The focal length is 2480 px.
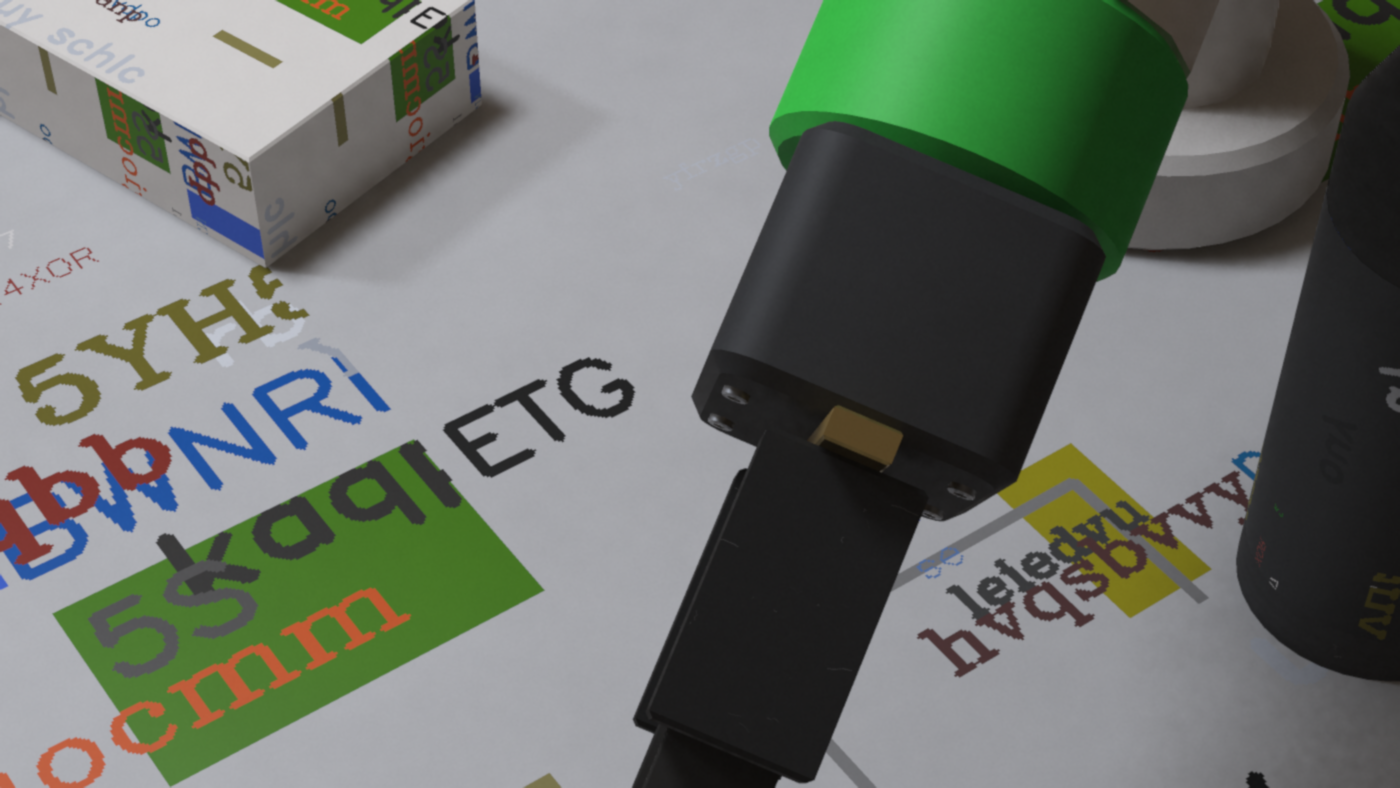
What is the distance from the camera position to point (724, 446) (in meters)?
0.653

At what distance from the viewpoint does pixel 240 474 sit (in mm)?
644

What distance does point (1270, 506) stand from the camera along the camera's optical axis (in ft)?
1.942

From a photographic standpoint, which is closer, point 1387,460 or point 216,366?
point 1387,460

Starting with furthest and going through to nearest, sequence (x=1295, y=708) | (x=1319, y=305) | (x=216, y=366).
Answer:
(x=216, y=366), (x=1295, y=708), (x=1319, y=305)

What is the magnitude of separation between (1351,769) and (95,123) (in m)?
0.389

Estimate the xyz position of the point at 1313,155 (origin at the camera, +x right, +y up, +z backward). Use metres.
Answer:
(0.174, 0.068, -0.703)

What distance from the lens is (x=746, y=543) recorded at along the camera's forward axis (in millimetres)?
407

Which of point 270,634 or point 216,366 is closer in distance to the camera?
point 270,634

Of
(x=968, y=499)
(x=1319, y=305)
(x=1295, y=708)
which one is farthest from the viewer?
(x=1295, y=708)

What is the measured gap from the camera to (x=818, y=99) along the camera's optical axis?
1.426 ft

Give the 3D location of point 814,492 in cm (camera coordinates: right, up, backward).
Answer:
(1.9, -1.6, -40.9)

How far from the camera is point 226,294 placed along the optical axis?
2.271ft

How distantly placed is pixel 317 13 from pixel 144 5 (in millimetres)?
51

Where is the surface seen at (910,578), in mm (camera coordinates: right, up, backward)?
(53, -46, -622)

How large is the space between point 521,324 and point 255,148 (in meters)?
0.087

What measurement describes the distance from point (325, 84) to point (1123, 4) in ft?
1.042

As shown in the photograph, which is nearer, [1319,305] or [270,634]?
[1319,305]

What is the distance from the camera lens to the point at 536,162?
28.88 inches

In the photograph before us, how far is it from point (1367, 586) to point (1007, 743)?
0.300 feet

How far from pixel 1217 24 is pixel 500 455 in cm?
22.9

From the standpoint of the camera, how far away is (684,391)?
667 millimetres

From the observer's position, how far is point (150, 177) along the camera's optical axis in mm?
710
